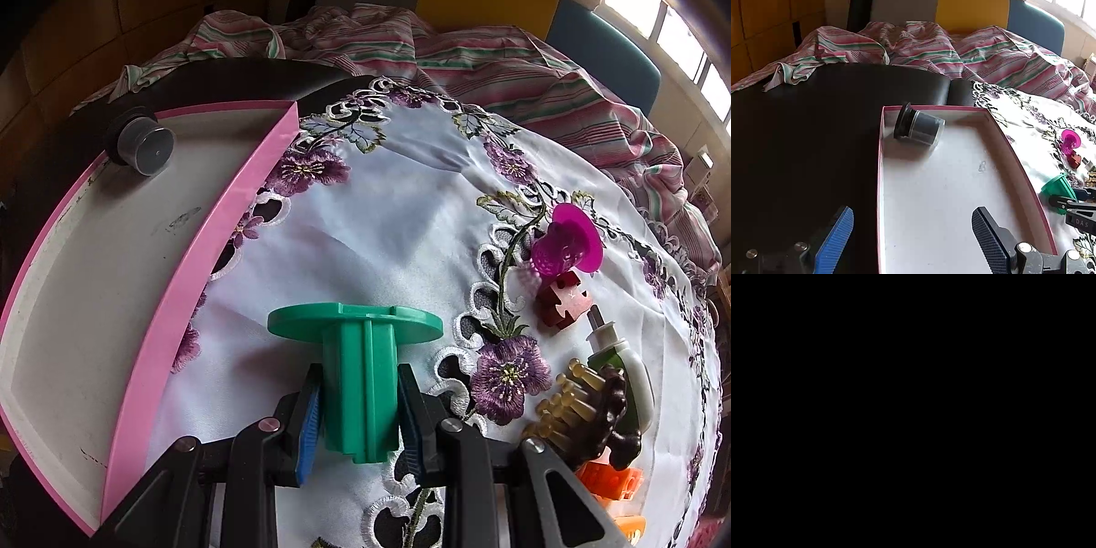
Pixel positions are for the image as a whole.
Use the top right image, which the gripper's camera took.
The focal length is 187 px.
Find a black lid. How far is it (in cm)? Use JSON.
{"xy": [903, 121], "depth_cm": 25.3}
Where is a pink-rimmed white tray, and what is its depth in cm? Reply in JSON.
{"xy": [944, 218], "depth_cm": 20.2}
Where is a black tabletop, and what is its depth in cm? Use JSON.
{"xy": [792, 142], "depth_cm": 27.8}
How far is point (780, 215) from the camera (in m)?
0.191
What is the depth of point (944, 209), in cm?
21.1
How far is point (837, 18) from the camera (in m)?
1.046
